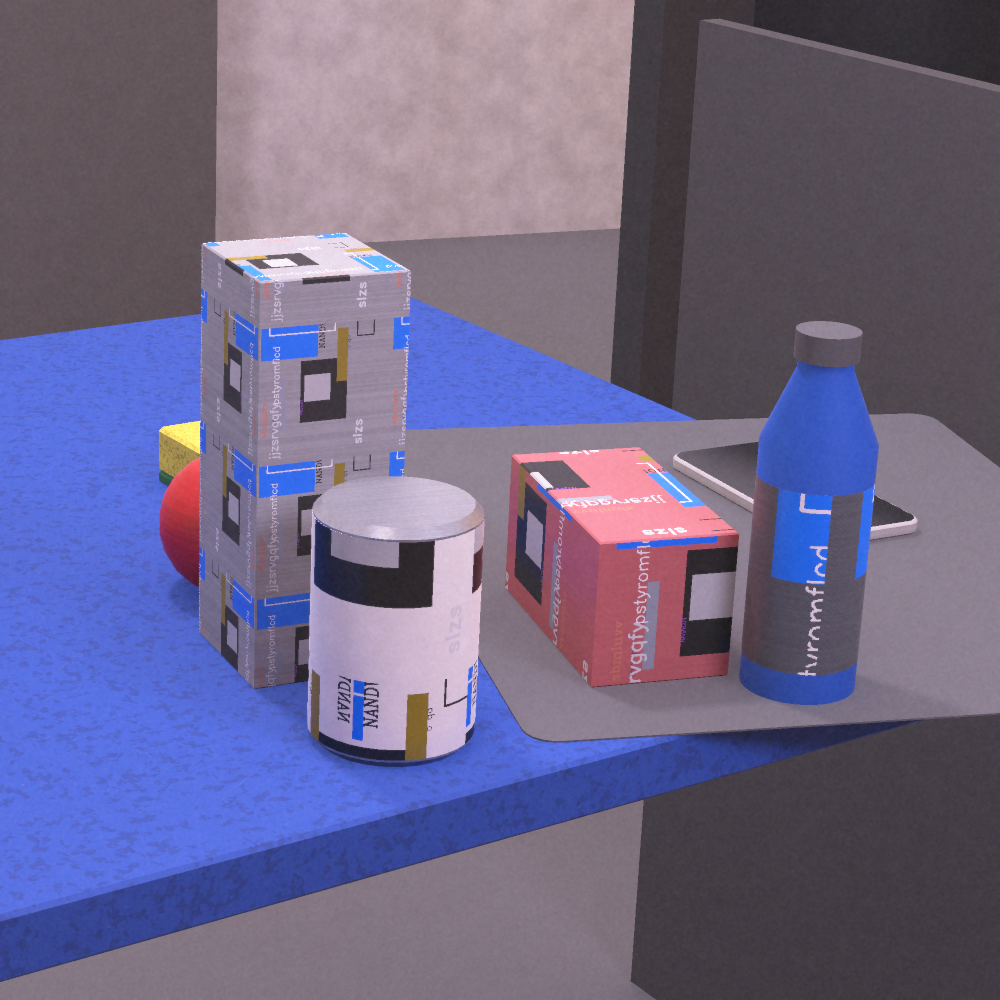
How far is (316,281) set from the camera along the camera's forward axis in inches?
43.80

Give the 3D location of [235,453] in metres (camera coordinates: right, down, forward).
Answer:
(-0.120, -0.021, 1.152)

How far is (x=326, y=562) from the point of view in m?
1.074

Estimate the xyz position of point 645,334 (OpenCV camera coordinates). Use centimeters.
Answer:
(18.3, -20.8, 318.8)

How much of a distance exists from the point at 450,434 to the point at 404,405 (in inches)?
14.97

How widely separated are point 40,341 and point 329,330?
1.985ft

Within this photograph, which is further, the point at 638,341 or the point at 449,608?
the point at 638,341

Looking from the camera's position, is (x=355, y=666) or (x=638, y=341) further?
(x=638, y=341)

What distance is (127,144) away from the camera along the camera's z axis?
3.929 metres

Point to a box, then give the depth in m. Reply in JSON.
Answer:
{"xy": [289, 426], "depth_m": 1.129}

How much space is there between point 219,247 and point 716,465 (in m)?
0.419

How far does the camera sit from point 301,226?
4699 mm

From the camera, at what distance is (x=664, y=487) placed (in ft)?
4.053

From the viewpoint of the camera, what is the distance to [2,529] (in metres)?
1.346

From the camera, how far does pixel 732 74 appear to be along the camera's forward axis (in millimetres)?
1939

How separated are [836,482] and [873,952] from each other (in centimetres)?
91.1

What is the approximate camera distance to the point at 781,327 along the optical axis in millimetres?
1939

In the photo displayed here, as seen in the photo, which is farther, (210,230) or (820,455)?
(210,230)
